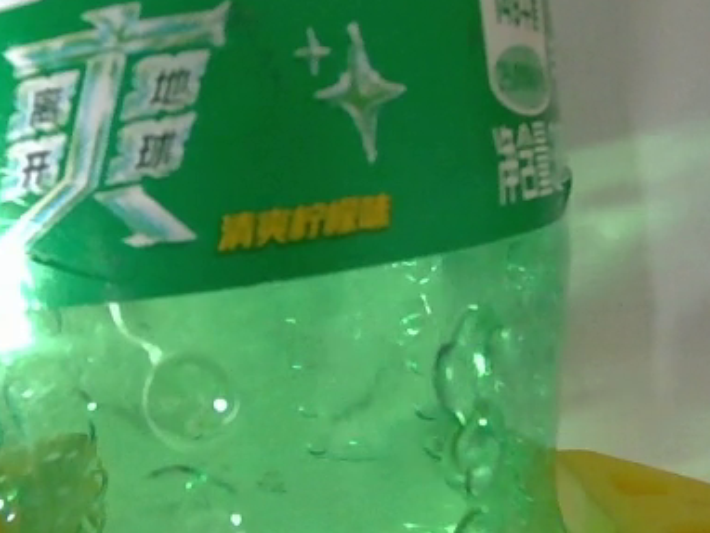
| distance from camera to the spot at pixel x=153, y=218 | 5.8 cm. |
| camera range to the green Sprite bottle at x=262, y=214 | 5.9 cm. |
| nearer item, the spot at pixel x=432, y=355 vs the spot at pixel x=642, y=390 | The spot at pixel x=432, y=355. |
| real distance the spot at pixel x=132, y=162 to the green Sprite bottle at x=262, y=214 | 1.1 cm. |
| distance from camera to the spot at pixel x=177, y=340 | 6.1 cm. |
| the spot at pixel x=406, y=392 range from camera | 6.5 cm. |
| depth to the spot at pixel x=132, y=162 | 5.7 cm. |
